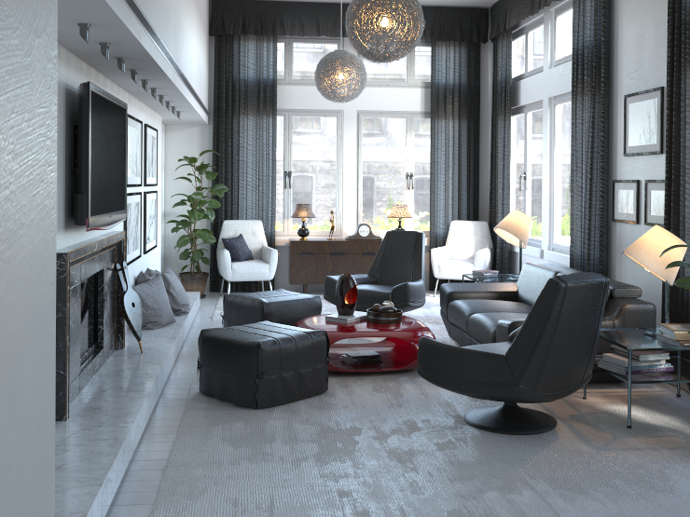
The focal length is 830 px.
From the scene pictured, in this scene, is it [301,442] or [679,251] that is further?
[679,251]

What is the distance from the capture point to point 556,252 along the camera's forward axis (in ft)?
25.2

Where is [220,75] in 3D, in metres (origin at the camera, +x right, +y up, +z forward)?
(-1.40, 2.05, 9.16)

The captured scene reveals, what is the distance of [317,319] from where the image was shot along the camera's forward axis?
5.78m

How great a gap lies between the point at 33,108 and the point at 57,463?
8.59ft

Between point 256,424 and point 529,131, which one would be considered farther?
point 529,131

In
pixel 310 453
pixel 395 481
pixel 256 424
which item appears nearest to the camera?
pixel 395 481

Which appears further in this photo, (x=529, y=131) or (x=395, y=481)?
(x=529, y=131)

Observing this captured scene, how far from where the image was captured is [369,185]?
957 cm

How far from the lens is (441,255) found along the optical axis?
913 cm

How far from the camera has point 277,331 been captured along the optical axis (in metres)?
4.89

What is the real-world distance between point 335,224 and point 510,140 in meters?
2.23

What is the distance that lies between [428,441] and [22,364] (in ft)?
10.7

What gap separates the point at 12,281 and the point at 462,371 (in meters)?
3.38

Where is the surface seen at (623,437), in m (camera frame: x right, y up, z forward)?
(1.37, -0.88, 4.13)

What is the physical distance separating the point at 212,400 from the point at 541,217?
4.61m

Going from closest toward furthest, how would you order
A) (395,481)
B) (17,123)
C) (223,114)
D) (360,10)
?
(17,123)
(395,481)
(360,10)
(223,114)

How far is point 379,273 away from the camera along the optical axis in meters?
7.39

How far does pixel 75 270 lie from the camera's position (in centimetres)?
417

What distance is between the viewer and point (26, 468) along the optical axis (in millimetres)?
982

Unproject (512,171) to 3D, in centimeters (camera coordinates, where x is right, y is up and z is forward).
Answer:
(188, 97, 920)

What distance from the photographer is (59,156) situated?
12.8 ft

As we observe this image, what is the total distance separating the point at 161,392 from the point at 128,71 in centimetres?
190
